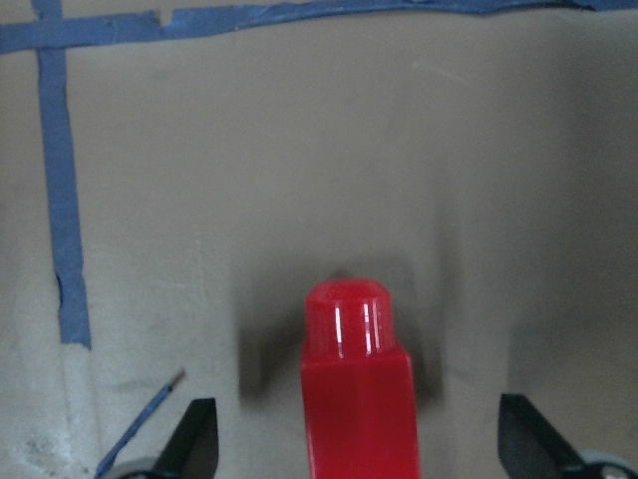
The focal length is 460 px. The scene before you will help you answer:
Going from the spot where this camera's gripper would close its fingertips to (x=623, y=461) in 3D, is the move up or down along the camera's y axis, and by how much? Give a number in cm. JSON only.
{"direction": "down", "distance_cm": 2.0}

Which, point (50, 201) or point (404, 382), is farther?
point (50, 201)

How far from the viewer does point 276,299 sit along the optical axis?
0.524 ft

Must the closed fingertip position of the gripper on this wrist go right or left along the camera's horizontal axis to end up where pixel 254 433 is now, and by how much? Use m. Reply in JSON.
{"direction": "left", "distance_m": 0.035}

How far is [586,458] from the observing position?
0.163 meters

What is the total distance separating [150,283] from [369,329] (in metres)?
0.078

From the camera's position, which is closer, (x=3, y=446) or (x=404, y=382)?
(x=404, y=382)

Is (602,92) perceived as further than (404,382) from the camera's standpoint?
Yes

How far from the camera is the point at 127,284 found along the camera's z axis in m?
0.159

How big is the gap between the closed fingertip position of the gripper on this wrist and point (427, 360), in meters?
0.030

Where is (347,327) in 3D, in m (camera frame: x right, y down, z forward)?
(0.006, 0.026, 0.133)

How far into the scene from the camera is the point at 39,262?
6.23 inches

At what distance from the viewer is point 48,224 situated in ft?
0.517

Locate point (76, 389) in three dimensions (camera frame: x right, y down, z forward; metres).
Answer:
(-0.087, 0.053, 0.160)

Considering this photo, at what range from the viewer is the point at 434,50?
157 mm

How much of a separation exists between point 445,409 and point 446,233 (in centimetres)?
6.2

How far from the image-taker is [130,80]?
156mm

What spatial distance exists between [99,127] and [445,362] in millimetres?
144

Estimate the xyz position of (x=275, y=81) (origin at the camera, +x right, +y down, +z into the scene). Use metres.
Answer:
(-0.017, -0.053, 0.157)

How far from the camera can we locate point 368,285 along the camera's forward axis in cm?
14.0

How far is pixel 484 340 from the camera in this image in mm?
161

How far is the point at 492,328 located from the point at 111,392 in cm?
13.5

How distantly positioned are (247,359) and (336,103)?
0.307 feet

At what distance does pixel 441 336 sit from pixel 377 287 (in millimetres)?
37

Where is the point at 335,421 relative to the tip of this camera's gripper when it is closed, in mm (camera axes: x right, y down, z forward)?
(-8, -8, -31)
